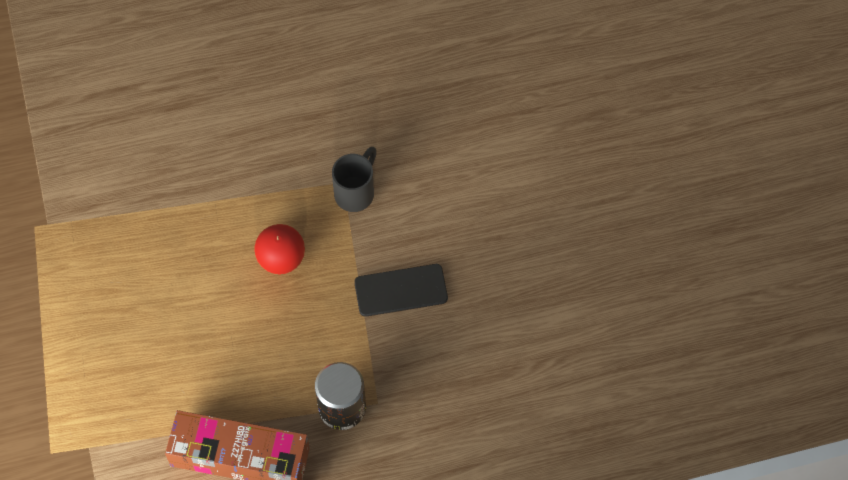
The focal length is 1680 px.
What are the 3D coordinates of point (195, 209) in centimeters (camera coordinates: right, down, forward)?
(-37.6, -5.0, 277.0)

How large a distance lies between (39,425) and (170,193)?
97.3cm

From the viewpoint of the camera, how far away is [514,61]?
289.0 cm

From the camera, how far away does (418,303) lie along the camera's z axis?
2693 mm

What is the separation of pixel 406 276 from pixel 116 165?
0.525 m

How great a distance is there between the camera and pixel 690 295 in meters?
2.710

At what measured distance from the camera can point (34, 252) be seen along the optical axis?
3708 millimetres

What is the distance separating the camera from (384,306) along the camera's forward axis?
2691mm

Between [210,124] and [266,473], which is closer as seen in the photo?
[266,473]

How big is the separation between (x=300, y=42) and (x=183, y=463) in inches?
30.66

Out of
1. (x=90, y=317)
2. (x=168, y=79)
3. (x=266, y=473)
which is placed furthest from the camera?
(x=168, y=79)

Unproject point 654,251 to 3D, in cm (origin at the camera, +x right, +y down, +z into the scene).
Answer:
(37.5, 1.9, 274.2)

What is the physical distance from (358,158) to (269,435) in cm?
48.4

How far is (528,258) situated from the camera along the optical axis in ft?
8.976

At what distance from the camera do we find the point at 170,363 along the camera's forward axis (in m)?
2.658

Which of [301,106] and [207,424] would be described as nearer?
[207,424]

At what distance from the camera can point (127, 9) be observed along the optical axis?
9.616 feet
